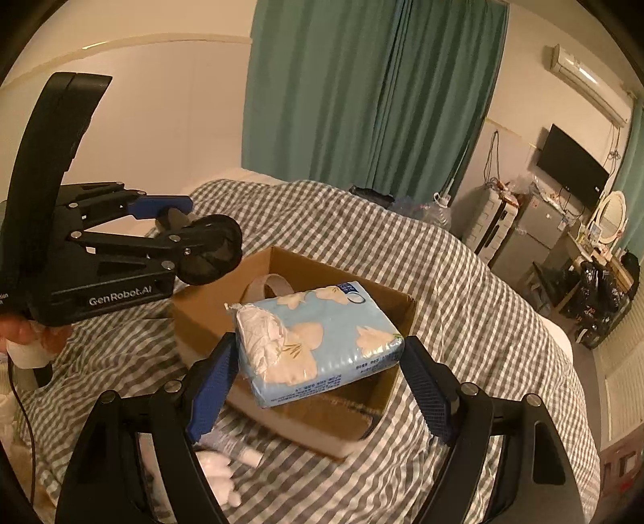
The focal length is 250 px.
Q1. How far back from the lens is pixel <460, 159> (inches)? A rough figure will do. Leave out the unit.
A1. 72

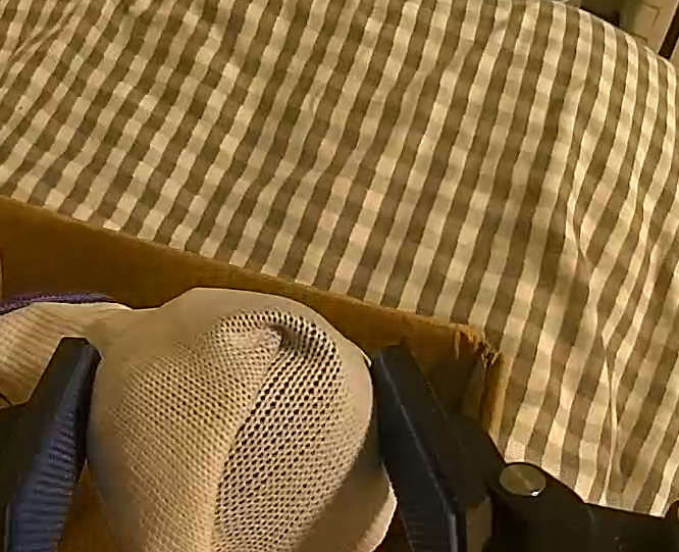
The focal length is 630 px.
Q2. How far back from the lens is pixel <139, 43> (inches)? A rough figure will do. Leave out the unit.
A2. 14

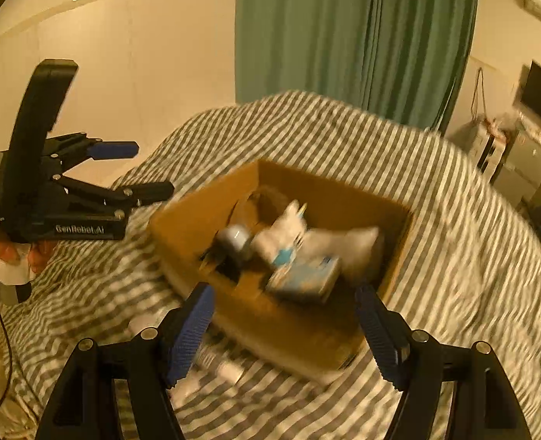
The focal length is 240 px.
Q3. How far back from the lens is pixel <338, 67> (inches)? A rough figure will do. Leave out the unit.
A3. 61

